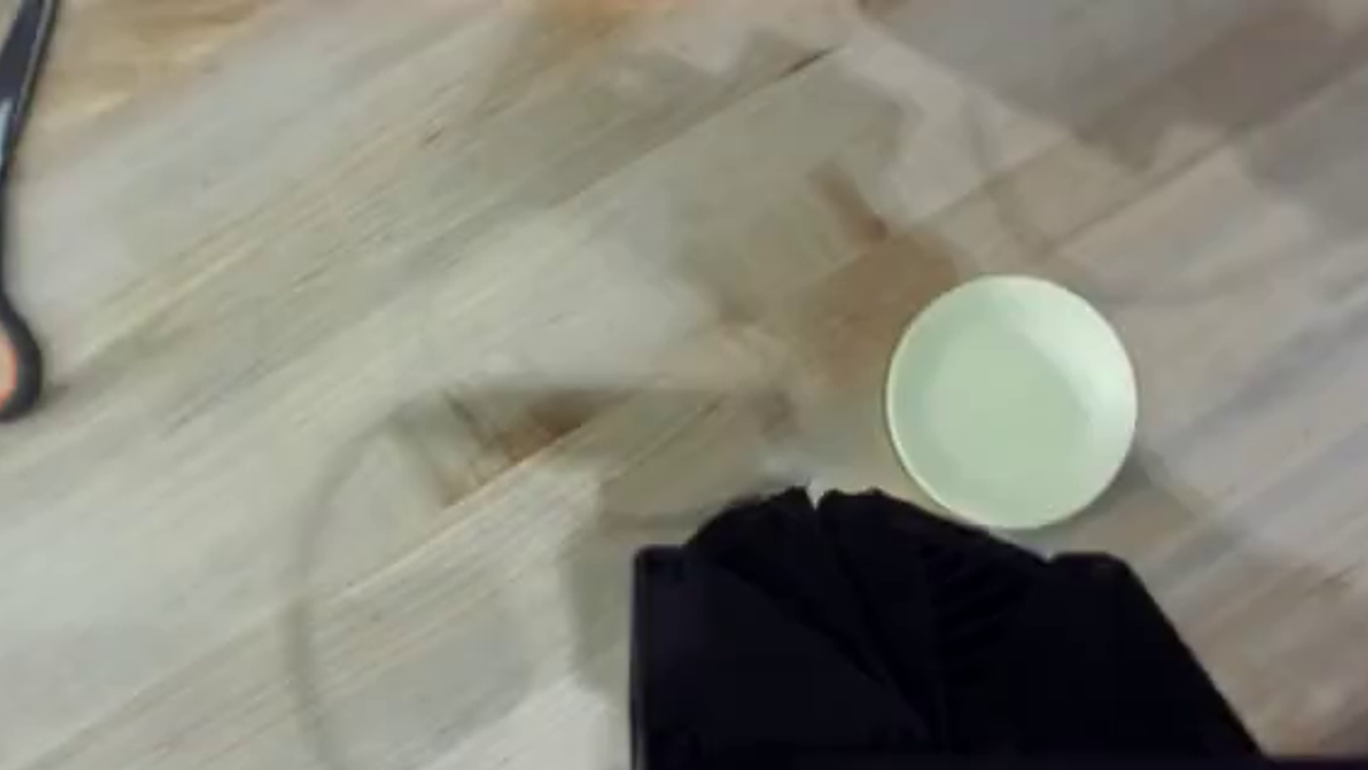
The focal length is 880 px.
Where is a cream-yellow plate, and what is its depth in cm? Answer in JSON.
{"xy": [1012, 404], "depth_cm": 40.2}
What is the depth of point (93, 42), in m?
0.392
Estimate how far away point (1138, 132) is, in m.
0.415
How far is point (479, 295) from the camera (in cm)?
39.7
